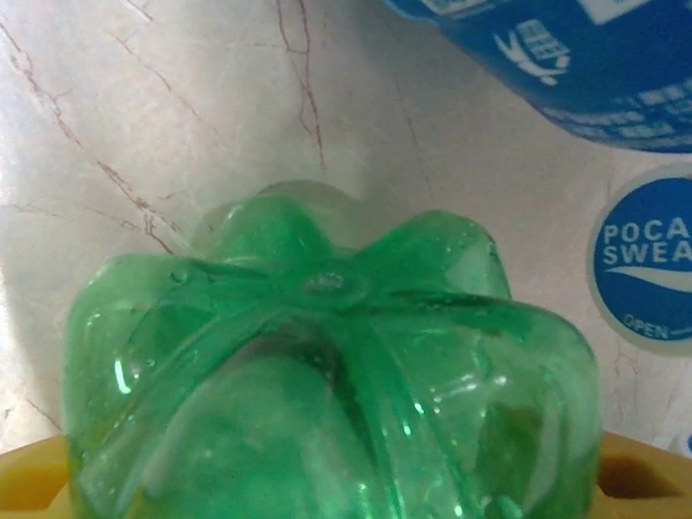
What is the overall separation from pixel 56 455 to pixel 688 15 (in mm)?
88

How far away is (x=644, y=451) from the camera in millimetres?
74

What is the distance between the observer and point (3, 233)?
75mm

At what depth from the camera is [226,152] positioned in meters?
0.081

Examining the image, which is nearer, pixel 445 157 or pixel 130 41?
pixel 130 41

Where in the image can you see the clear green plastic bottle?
[326, 373]

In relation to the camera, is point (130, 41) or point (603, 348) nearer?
point (130, 41)

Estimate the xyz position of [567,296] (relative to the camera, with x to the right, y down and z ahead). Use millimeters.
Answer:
(50, 8, 119)

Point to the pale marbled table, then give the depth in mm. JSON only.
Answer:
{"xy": [98, 98], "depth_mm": 72}

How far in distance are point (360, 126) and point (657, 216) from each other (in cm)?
4.8

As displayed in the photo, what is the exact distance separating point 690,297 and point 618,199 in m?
0.020

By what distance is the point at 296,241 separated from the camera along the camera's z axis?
0.085m

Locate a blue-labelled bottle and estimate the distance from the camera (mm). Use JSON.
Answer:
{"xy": [581, 18], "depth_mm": 46}

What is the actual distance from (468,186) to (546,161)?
0.67 inches

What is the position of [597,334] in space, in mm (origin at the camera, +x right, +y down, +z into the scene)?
(60, 18, 128)

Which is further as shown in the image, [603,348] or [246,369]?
[603,348]

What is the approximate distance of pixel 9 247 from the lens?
0.076 m

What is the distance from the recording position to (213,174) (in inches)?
3.23

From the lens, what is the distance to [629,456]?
7.2 centimetres

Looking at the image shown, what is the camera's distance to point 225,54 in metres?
0.075
